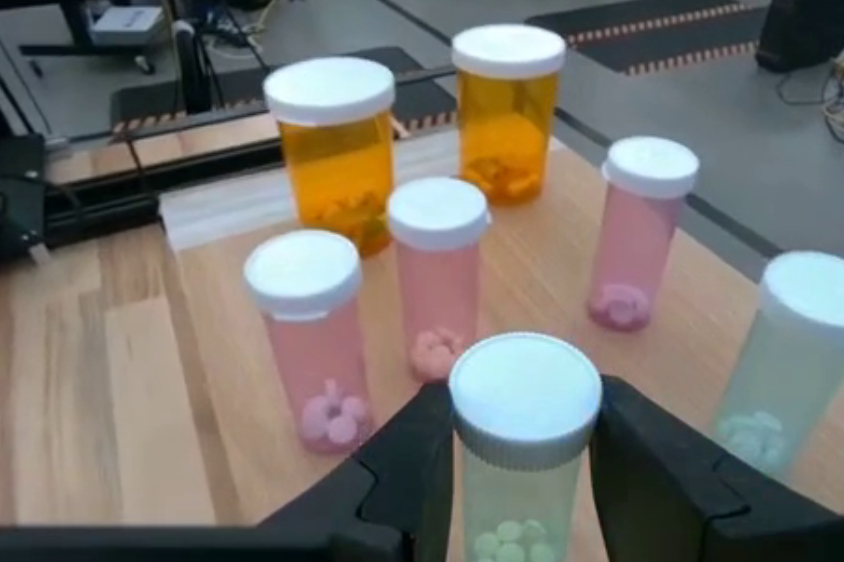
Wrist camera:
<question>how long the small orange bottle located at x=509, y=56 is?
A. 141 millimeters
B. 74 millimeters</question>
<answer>B. 74 millimeters</answer>
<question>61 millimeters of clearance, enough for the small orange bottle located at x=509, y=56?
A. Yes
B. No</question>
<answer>A. Yes</answer>
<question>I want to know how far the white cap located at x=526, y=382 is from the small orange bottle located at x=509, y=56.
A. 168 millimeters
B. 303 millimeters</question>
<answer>A. 168 millimeters</answer>
